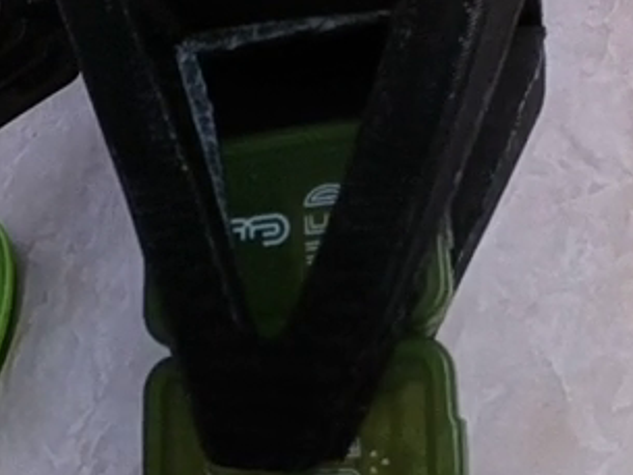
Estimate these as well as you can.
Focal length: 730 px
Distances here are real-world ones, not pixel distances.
Query: From the spot at x=470, y=287, how far is the spot at x=609, y=252?
Result: 45 mm
Query: So how much further back is the spot at x=609, y=252 than the spot at x=133, y=9, then?
Result: 121 mm
Query: What's the range from the camera to the spot at x=164, y=393?
Result: 91 mm
Query: Give the depth of the spot at x=382, y=384 relative to the camera.
Result: 83 mm
Query: Tell me the distance between the camera and the spot at x=397, y=301.
Result: 79 mm
Query: Guess how far the spot at x=100, y=88 is from the lens.
Result: 89 mm
Query: What's the distance from my viewpoint to the spot at x=470, y=287?
Result: 228 mm
